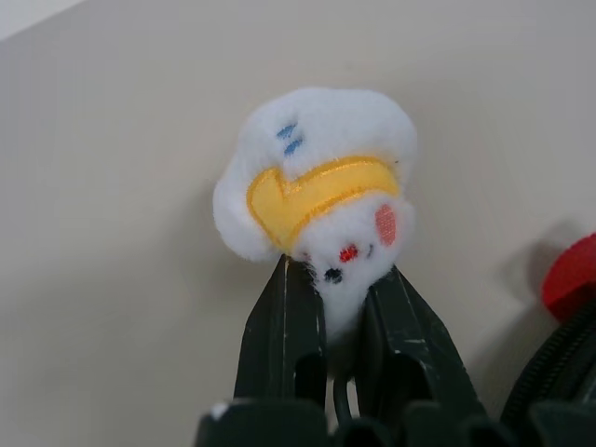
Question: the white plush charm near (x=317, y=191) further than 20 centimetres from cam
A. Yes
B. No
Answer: B

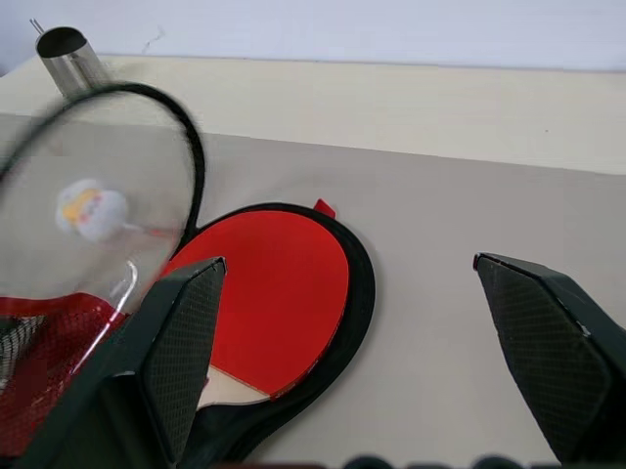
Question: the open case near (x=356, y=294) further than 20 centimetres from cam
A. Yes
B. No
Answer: A

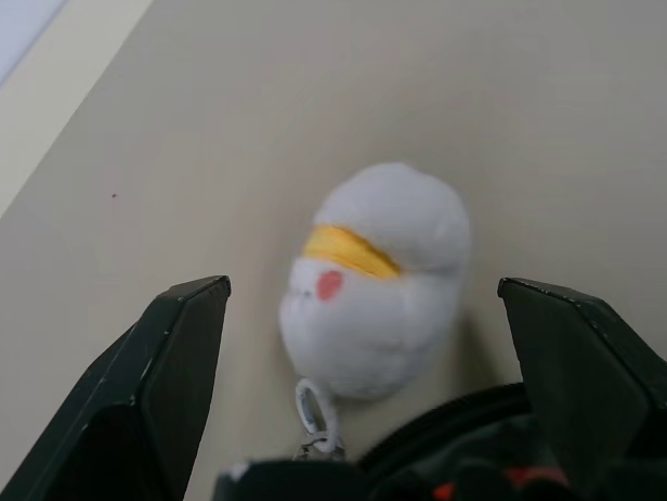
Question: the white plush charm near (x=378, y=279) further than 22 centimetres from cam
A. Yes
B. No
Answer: B

